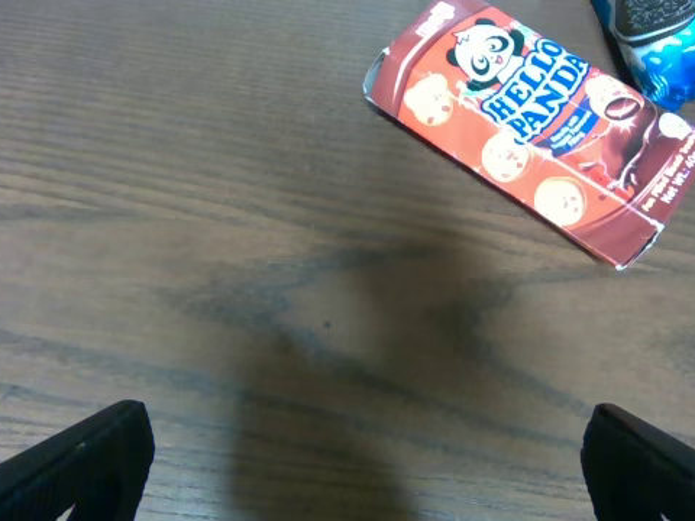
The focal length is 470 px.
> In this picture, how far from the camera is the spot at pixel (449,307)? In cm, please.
Estimated at 20.7 cm.
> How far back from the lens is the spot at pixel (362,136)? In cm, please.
Roughly 23.9 cm.
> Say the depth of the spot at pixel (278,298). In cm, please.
The camera is 20.8 cm from the spot at pixel (278,298).
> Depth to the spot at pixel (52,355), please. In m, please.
Maybe 0.198 m.
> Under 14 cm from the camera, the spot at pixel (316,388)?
No.
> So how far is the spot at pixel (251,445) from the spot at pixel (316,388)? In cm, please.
Around 3.3 cm.
